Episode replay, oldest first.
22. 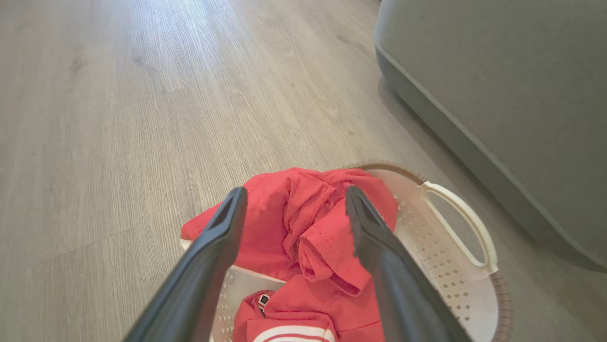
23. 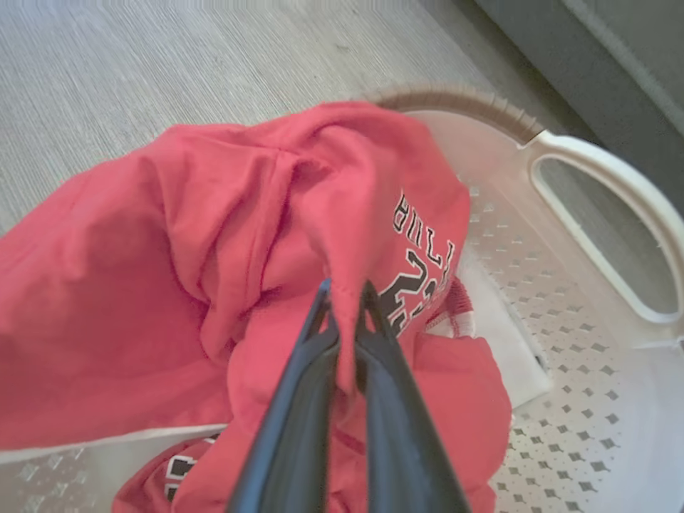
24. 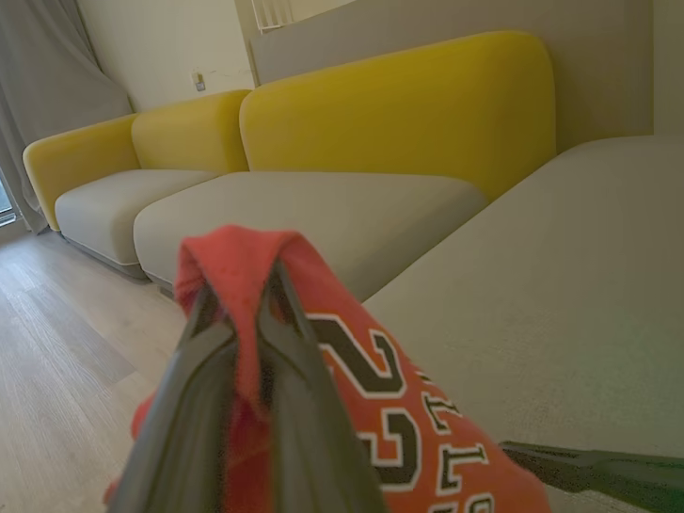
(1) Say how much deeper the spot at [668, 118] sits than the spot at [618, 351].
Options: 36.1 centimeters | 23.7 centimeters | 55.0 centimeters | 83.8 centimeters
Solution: 83.8 centimeters
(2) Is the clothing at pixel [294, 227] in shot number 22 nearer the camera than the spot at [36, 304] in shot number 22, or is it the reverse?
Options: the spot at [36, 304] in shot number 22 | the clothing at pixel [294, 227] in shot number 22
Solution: the clothing at pixel [294, 227] in shot number 22
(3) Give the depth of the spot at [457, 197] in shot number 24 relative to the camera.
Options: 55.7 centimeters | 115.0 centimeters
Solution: 115.0 centimeters
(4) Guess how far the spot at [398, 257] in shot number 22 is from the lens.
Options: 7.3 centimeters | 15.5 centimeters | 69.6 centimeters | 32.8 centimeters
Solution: 7.3 centimeters
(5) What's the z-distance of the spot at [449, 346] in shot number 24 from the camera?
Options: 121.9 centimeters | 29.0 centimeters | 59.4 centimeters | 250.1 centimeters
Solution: 59.4 centimeters
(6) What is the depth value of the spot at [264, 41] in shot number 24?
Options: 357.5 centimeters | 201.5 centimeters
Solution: 201.5 centimeters
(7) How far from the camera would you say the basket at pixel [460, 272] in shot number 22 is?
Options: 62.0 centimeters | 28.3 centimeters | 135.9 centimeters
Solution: 28.3 centimeters
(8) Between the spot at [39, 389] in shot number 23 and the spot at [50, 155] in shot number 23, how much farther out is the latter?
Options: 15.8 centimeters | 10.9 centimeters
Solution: 15.8 centimeters
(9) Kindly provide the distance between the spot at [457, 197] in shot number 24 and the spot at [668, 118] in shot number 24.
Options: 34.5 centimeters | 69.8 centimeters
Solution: 69.8 centimeters
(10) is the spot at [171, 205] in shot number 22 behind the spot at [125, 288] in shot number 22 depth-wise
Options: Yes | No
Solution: Yes
